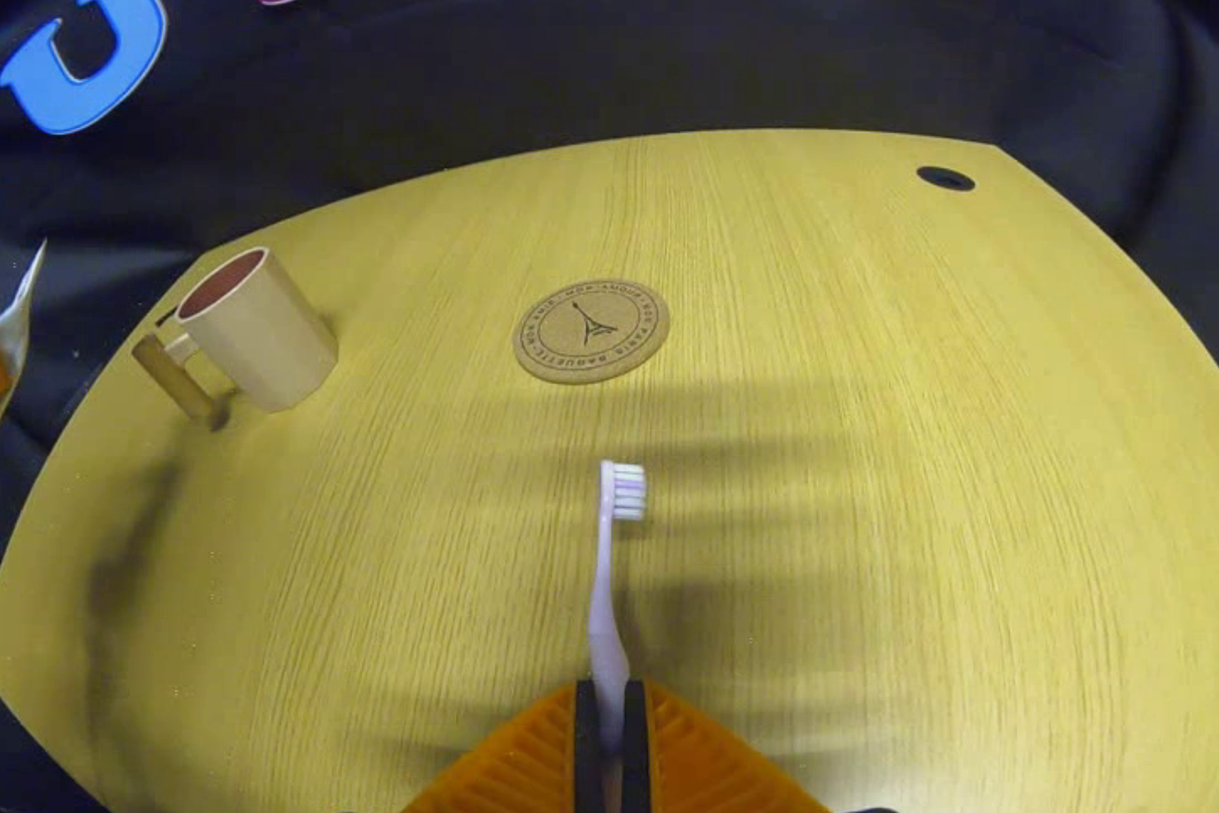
Could a parallel gripper set to 5 centimeters close around the round cork coaster? Yes or no?
Answer:
no
Of the beige cup and the toothbrush, which one is farther from the camera?
Answer:
beige cup
Estimate how far from the lens the round cork coaster is. In cm, please. Number only.
Answer:
30.4
